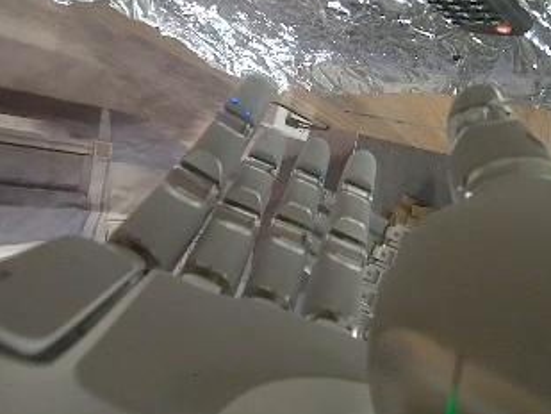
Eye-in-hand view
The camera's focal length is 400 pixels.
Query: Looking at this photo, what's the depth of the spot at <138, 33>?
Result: Close to 64.3cm.
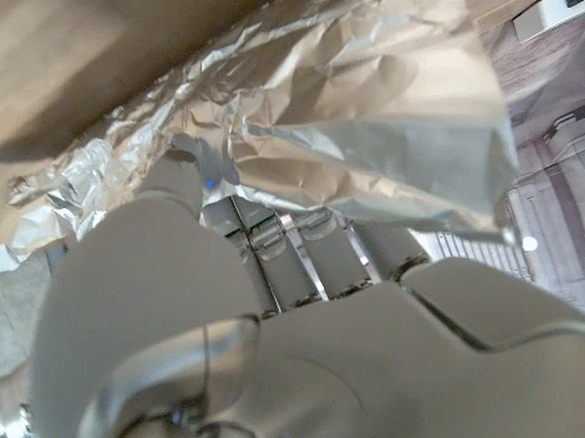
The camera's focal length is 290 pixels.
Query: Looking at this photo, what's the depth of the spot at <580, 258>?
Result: Close to 64.0cm.
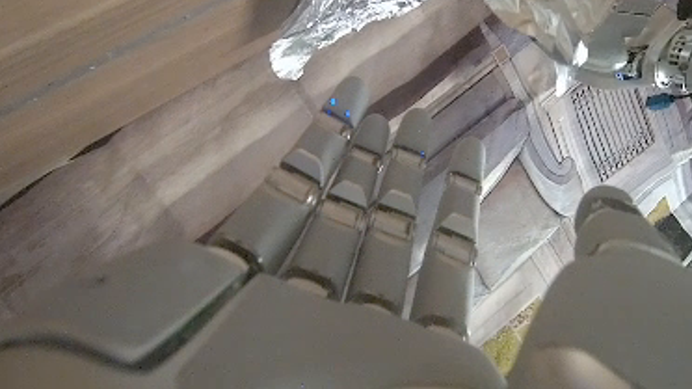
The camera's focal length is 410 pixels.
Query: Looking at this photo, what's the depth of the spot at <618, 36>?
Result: Close to 35.9cm.
